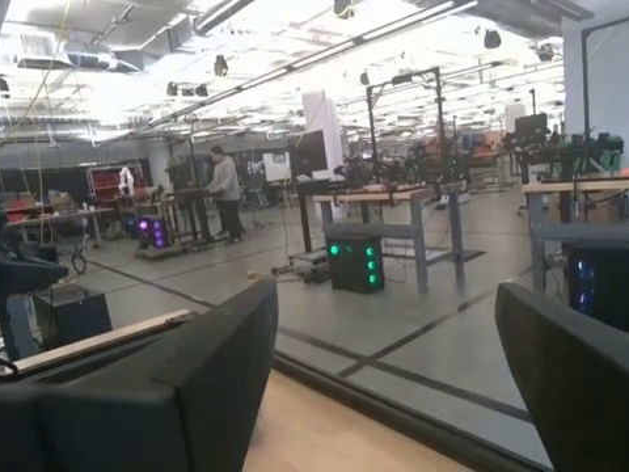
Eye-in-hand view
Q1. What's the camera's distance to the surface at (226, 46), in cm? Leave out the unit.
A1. 427.2

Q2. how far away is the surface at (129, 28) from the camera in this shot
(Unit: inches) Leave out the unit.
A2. 167.1

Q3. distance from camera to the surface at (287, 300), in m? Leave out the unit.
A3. 3.585

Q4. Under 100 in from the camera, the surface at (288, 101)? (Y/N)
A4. N

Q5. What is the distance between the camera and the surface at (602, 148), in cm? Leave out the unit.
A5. 286.8

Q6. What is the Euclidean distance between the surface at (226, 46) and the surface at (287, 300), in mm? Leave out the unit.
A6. 2586

